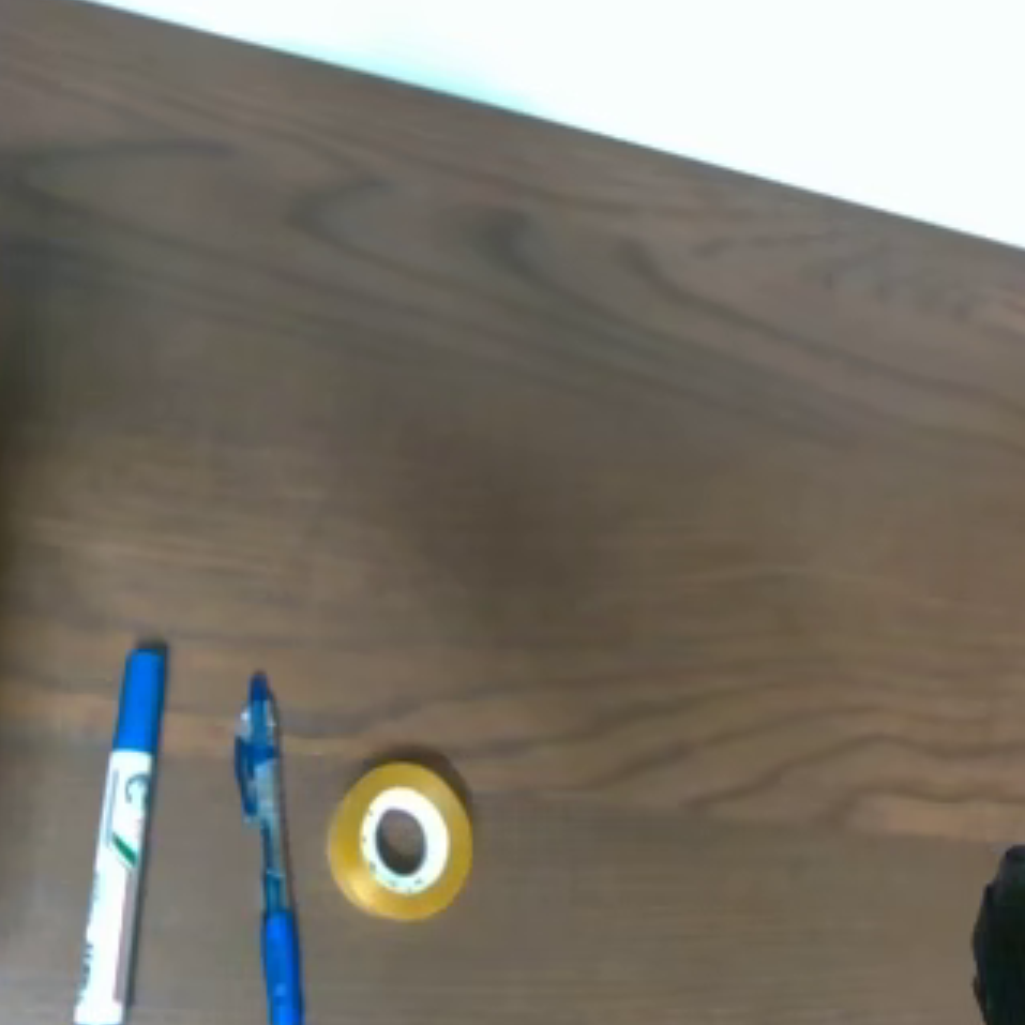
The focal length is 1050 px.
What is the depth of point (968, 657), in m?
0.515
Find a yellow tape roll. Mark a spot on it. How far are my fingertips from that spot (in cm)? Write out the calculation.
Where the fingertips would meet: pixel (461, 937), depth ≈ 9.5 cm
Yellow tape roll: pixel (403, 894), depth ≈ 39.1 cm
Forward = object depth − fingertip depth = 39.1 − 9.5 = 29.6 cm
Right of the fingertips ≈ -2.2 cm
Down from the fingertips ≈ 9.3 cm
Distance = √(forward² + right² + down²) = √(29.6² + (-2.2)² + 9.3²) = 31.1 cm
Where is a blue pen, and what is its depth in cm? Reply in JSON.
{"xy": [261, 718], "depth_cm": 41.1}
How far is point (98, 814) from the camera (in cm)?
38.6
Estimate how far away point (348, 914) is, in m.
0.398
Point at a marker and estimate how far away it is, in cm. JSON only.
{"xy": [133, 763], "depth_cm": 38.2}
